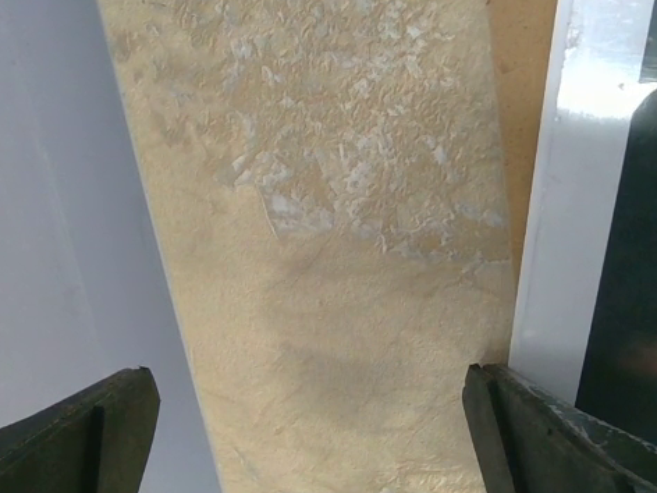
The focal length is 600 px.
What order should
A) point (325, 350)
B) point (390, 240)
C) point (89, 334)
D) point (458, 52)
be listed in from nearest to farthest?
point (458, 52) < point (390, 240) < point (325, 350) < point (89, 334)

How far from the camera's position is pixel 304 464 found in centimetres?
19.4

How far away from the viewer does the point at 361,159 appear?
15.1cm

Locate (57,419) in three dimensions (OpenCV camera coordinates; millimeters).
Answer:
(-46, 30, 102)

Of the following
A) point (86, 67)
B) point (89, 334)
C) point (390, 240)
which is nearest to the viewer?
point (390, 240)

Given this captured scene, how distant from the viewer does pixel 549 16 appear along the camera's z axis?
0.389ft

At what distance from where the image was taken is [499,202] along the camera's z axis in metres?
0.135

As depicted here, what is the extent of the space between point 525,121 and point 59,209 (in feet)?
0.537

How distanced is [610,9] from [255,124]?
0.301 ft

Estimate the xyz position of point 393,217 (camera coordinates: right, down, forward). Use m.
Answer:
(0.016, -0.007, 0.151)

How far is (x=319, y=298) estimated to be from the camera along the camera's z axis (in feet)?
0.561

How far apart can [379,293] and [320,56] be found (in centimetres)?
6.2

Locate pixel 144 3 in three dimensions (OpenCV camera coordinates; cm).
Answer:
(-5.3, -7.0, 17.7)

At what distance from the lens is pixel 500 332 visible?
14.3cm

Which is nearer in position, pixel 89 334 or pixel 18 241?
pixel 18 241

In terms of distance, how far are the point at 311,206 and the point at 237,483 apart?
0.378 ft

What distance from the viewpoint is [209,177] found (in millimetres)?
181

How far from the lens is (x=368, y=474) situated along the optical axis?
7.09 inches

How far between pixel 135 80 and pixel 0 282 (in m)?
0.080

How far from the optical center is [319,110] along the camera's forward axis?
0.154m

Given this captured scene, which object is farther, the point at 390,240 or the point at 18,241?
the point at 18,241

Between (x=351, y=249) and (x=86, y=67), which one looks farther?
(x=86, y=67)

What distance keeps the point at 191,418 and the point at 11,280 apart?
8.0 centimetres
